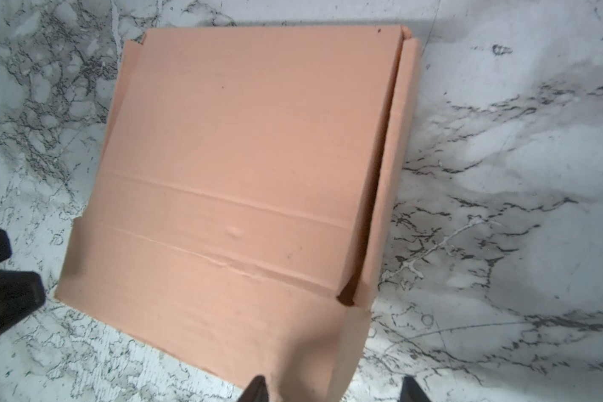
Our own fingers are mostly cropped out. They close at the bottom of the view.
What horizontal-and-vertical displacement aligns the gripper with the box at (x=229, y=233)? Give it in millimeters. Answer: It needs 42 millimetres left and 33 millimetres up.
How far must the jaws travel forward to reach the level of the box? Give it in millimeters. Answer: About 44 millimetres.
